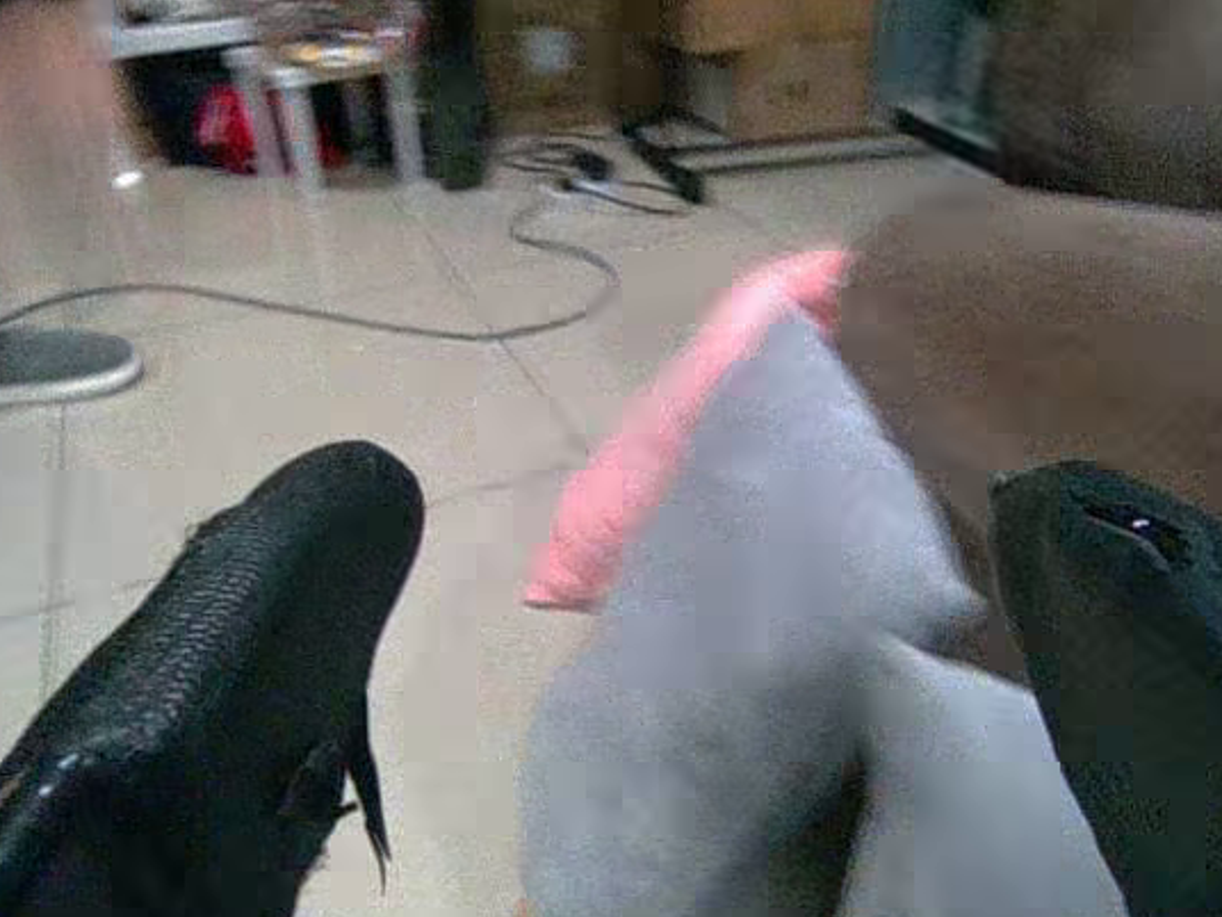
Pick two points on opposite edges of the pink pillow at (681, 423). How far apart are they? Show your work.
Physical size ~ 43.5 cm
Edges: (527, 603), (832, 249)
Size in the image = sqrt((832 - 527)**2 + (603 - 249)**2) = 467 px
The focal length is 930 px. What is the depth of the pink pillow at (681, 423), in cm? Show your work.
Distance from the camera = focal length * physical size / size in the image = 930 * 43.5 / 467 = 86.6 cm
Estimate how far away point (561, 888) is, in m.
0.55
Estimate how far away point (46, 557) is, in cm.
95.4
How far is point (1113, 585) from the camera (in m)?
0.08
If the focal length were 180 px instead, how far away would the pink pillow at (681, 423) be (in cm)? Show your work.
Distance from the camera = focal length * physical size / size in the image = 180 * 43.5 / 467 = 16.8 cm
